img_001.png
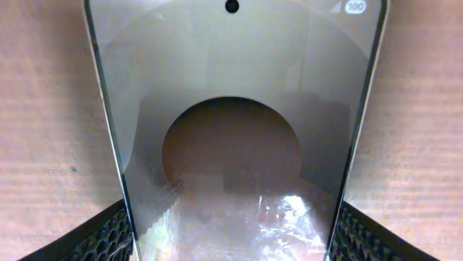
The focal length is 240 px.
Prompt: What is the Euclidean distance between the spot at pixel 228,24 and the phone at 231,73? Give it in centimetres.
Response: 1.3 centimeters

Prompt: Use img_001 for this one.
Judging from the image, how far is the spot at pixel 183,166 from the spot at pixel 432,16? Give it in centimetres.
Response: 8.7 centimeters

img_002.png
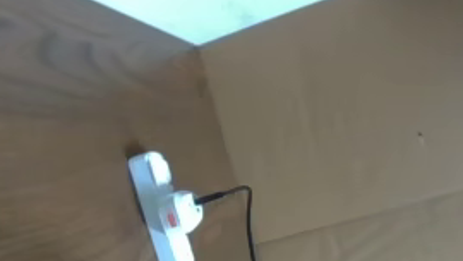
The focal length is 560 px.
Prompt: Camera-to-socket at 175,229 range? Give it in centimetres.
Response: 66.3 centimeters

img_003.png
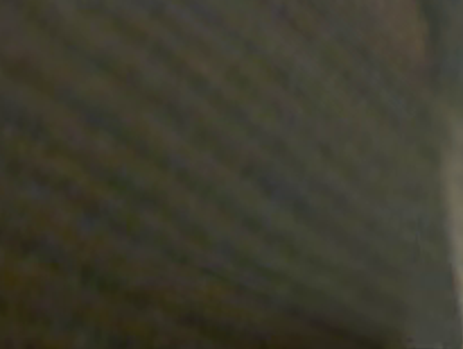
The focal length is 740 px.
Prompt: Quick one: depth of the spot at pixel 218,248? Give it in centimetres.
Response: 7.5 centimeters

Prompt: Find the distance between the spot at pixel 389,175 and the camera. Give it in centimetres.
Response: 8.2 centimeters

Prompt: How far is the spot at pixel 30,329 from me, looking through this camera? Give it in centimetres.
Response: 6.9 centimeters

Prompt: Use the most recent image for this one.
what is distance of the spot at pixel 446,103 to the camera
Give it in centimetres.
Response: 8.3 centimeters

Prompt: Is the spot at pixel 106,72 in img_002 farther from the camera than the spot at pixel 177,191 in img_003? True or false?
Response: true

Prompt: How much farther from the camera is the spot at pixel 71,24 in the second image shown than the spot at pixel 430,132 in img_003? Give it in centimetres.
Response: 60.0 centimeters

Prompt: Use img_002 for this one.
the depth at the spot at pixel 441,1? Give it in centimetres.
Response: 98.1 centimeters

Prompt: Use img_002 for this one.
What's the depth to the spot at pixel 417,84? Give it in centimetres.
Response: 99.1 centimeters

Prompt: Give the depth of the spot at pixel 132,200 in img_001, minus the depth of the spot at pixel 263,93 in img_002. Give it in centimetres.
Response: -100.3 centimeters

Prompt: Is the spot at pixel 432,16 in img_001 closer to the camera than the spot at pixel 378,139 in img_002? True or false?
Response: true

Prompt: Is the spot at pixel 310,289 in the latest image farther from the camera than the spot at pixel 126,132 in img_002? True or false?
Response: false

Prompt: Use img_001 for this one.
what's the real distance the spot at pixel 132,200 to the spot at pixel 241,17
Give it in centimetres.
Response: 7.3 centimeters

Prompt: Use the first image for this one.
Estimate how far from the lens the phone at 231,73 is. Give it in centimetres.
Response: 6.8 centimeters

